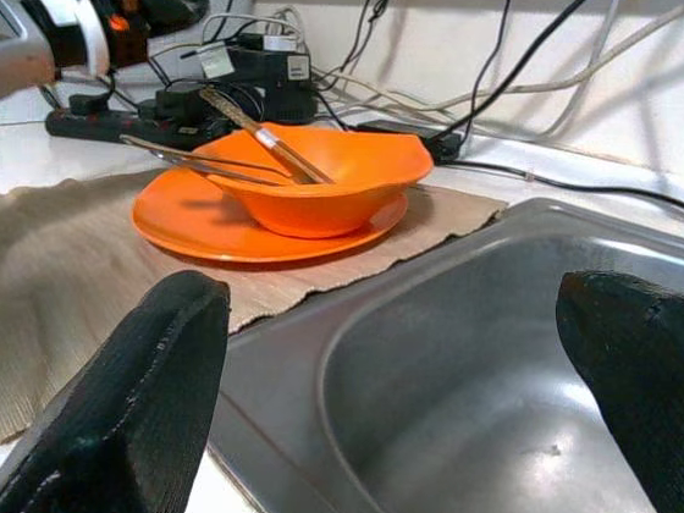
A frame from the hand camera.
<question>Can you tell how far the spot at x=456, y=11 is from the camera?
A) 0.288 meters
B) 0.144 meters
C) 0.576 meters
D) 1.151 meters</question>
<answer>C</answer>
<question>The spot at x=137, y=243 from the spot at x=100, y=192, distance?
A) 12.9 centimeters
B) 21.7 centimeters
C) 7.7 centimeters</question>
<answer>A</answer>
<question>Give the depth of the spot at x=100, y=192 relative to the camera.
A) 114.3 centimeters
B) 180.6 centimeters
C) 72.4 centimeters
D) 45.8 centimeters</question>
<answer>D</answer>
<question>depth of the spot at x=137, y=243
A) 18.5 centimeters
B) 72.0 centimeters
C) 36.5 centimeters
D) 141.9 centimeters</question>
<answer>C</answer>
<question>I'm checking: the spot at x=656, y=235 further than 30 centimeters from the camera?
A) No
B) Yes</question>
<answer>B</answer>
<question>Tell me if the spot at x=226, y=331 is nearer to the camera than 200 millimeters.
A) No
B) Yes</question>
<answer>B</answer>
